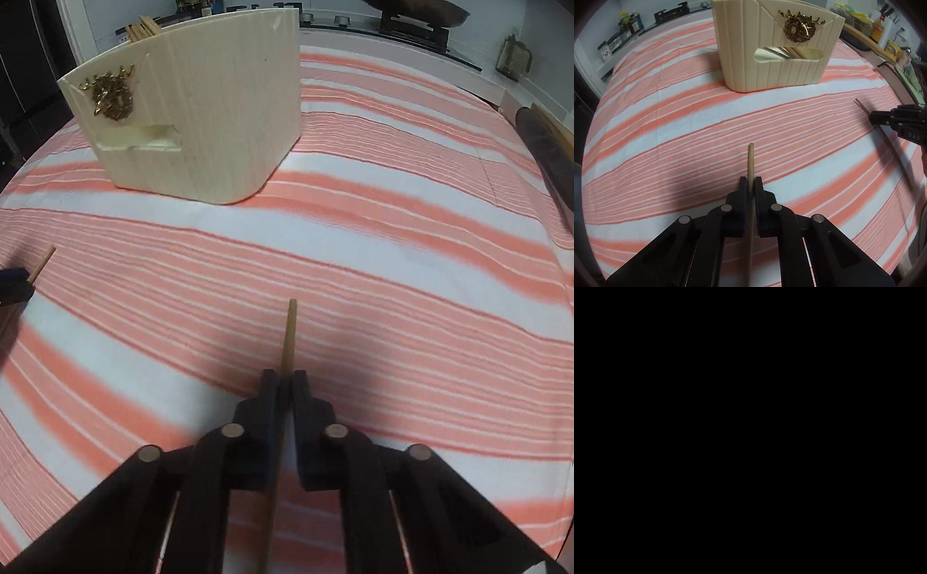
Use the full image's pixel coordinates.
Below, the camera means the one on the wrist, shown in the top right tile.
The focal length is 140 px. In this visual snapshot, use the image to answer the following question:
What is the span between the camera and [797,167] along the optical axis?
13.1 centimetres

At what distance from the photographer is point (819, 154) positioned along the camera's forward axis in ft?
0.447

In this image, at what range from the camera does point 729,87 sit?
17.0cm

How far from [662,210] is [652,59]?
1.202 feet

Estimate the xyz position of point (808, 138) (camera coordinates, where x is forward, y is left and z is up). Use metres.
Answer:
(0.144, -0.067, 0.008)

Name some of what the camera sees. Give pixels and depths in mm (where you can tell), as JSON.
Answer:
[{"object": "cream ribbed utensil holder", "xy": [772, 51]}, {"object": "light wooden chopstick", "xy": [750, 160], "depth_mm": 127}]

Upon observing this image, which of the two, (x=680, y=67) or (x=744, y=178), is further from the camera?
(x=680, y=67)

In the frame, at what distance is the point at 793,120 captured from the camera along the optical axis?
0.506ft

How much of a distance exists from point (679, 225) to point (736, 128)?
0.112 metres

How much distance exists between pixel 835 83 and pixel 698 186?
0.865 ft

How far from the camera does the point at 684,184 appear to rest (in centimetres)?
12.5

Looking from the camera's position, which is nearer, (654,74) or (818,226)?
(818,226)

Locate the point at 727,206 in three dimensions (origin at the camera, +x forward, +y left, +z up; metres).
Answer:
(0.079, 0.014, -0.038)

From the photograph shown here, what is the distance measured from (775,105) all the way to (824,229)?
0.144 metres

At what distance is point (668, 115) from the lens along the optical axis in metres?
0.158

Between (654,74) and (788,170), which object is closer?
(788,170)

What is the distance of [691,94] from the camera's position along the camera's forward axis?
17.2 cm

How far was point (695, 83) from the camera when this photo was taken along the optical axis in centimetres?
18.2
